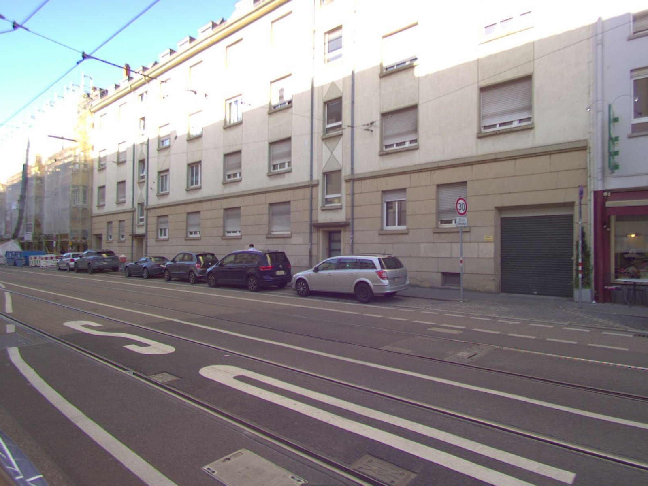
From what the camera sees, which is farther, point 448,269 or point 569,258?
point 448,269

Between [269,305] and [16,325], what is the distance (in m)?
5.74

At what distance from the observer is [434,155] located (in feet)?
50.7

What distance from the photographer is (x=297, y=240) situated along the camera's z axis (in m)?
20.2

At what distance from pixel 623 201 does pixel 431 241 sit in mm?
6089

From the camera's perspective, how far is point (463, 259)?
14.7m

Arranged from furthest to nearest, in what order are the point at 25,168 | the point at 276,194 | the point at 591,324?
the point at 25,168
the point at 276,194
the point at 591,324

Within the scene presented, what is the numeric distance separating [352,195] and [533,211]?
7.30 meters

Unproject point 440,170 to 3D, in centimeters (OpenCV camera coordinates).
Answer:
(439, -268, 1531)

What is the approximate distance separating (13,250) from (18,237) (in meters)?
3.86

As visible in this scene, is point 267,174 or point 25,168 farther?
point 25,168

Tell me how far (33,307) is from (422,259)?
12.5 m

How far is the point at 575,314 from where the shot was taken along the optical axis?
10025 millimetres

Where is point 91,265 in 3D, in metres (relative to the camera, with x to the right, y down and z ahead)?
(-16.00, 1.50, 27.72)

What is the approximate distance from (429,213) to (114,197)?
29580mm

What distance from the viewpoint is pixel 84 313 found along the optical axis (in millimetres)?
9191

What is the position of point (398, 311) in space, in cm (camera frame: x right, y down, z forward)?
(199, 178, 1086)

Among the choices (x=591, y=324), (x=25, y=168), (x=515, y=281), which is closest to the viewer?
(x=591, y=324)

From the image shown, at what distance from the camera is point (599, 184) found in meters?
12.0

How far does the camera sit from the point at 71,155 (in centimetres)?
3694

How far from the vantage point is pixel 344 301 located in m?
13.5

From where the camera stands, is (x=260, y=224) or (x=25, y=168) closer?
(x=260, y=224)

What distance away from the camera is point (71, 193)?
36.7 metres
